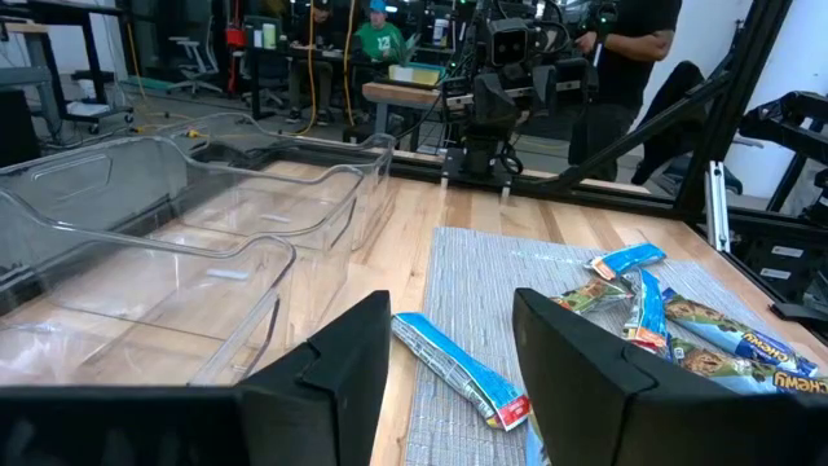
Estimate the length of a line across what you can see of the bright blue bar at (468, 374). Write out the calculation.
Real span: about 12.5 cm
Edge pixels: (404, 312), (520, 424)
Span in the image = sqrt((520 - 404)^2 + (424 - 312)^2) = 161 px
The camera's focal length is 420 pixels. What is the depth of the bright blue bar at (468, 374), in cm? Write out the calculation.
Depth = focal length * real span / span in the image = 420 * 12.5 / 161 = 32.6 cm
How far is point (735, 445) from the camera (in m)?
0.042
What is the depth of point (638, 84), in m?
2.234
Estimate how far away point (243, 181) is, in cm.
64.5
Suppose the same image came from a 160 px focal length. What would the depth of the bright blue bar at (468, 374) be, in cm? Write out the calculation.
Depth = focal length * real span / span in the image = 160 * 12.5 / 161 = 12.4 cm
